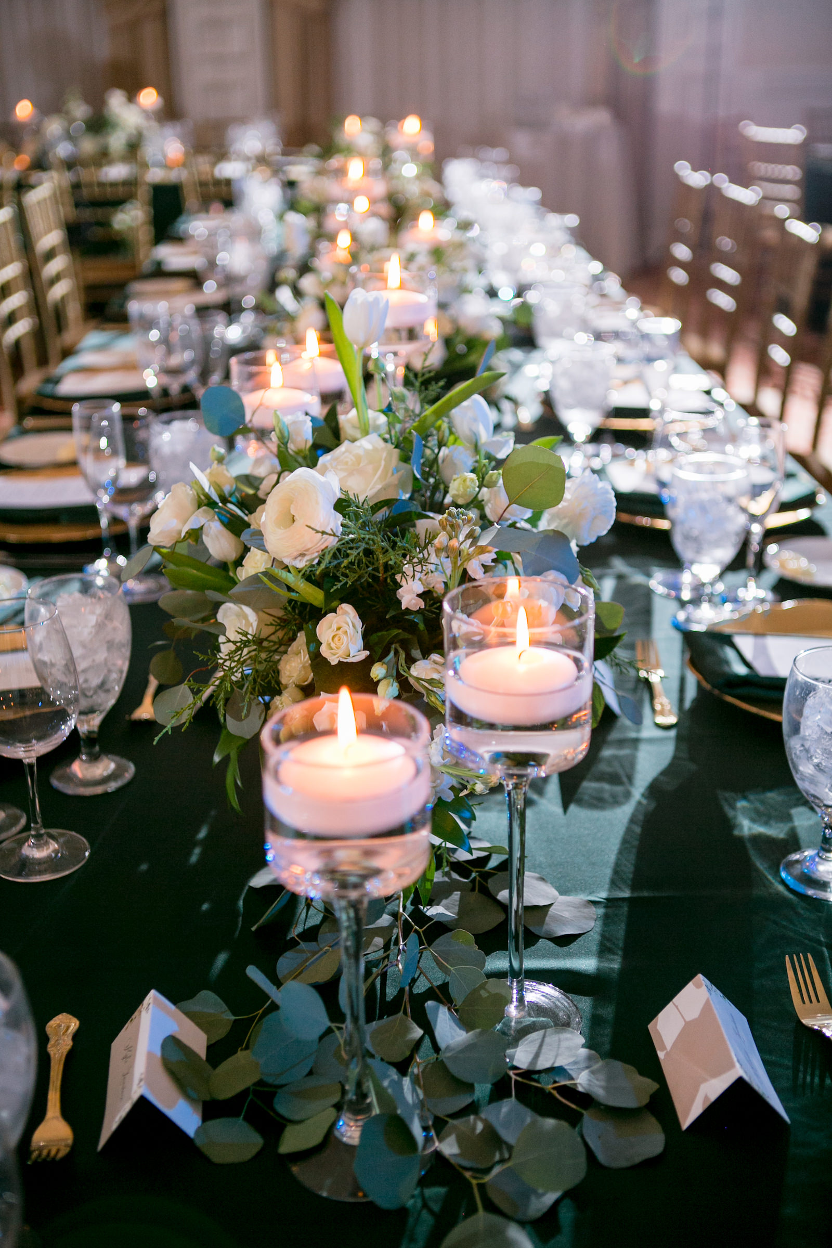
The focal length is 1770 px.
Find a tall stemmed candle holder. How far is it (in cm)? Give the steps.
Pixel: (347, 854)
Edges: (343, 1198), (347, 693)
Size in pixels = √((347 − 343)² + (1198 − 693)²) = 505 px
Real size ≈ 24.3 cm
Distance from the camera = focal length × real size ÷ size in pixels = 1770 × 24.3 ÷ 505 = 85.2 cm
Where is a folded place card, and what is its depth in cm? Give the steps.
Pixel: (148, 1066)
Edges: (101, 1147), (163, 996)
Size in pixels = √((163 − 101)² + (1147 − 996)²) = 163 px
Real size ≈ 8.9 cm
Distance from the camera = focal length × real size ÷ size in pixels = 1770 × 8.9 ÷ 163 = 96.6 cm
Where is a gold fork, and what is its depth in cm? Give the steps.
Pixel: (54, 1122)
Edges: (48, 1161), (63, 1015)
Size in pixels = √((63 − 48)² + (1161 − 1015)²) = 147 px
Real size ≈ 7.9 cm
Distance from the camera = focal length × real size ÷ size in pixels = 1770 × 7.9 ÷ 147 = 95.1 cm
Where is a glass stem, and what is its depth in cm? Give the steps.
Pixel: (354, 1020)
Edges: (352, 897), (354, 1142)
Size in pixels = √((354 − 352)² + (1142 − 897)²) = 245 px
Real size ≈ 12.5 cm
Distance from the camera = focal length × real size ÷ size in pixels = 1770 × 12.5 ÷ 245 = 90.3 cm
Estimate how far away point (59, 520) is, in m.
1.821
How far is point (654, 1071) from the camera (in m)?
0.986
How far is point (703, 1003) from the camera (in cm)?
99.3
